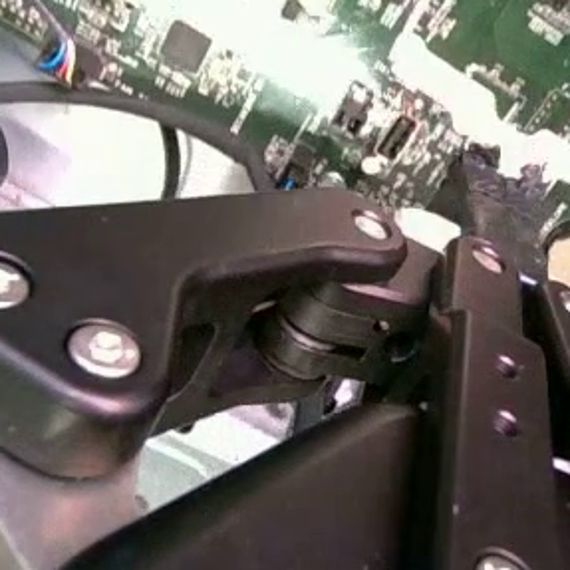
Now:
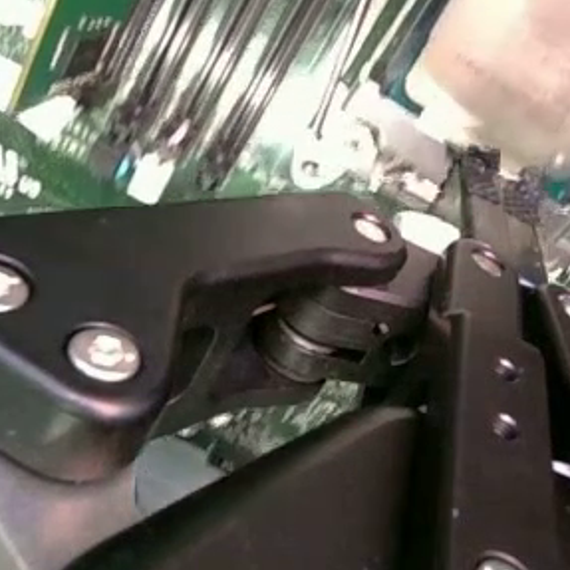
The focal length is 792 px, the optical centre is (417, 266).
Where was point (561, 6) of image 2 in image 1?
out of view
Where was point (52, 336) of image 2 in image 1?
on the gripper
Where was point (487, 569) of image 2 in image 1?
on the gripper
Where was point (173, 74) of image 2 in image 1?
out of view
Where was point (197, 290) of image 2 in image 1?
on the gripper
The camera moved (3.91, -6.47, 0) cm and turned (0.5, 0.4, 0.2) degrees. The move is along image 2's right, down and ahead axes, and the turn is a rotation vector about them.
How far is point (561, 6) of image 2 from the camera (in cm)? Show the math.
Same point in image 1: out of view, so can't triangulate
Depth ≈ 15.8 cm
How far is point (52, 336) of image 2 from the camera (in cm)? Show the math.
Same point in image 1: it moves with the camera, so can't triangulate
Depth ≈ 6.8 cm
